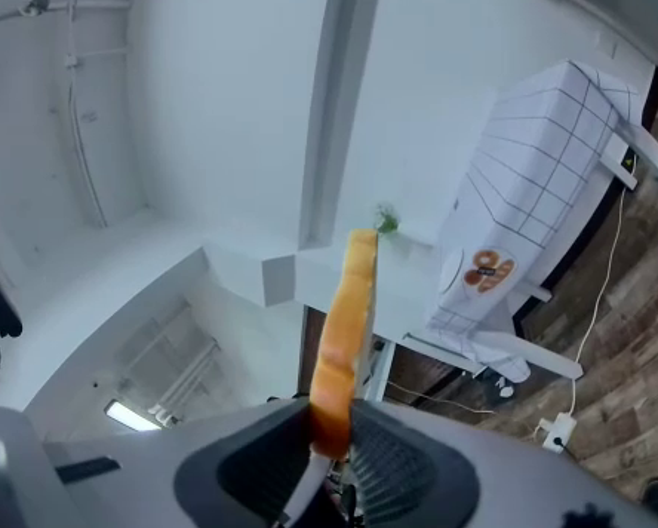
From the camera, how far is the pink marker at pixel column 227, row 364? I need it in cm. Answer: pink marker not found
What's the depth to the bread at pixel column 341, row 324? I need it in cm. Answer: ~11.0 centimetres
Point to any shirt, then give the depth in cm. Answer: can't see any shirt
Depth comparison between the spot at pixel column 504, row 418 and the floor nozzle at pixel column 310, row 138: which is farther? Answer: not in this picture
